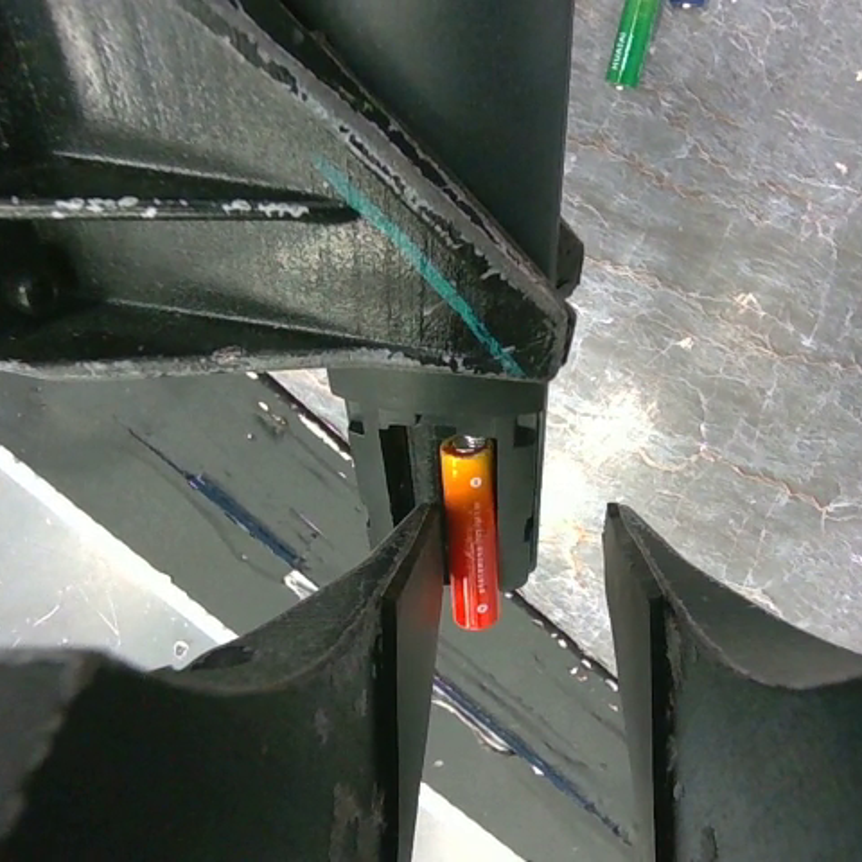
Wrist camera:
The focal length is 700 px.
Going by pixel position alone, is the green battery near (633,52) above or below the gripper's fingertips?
Above.

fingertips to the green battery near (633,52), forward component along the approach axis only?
About 142 millimeters.

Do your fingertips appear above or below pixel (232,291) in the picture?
Below.

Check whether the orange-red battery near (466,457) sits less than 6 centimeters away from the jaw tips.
Yes.

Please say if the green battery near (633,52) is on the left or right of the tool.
Right.

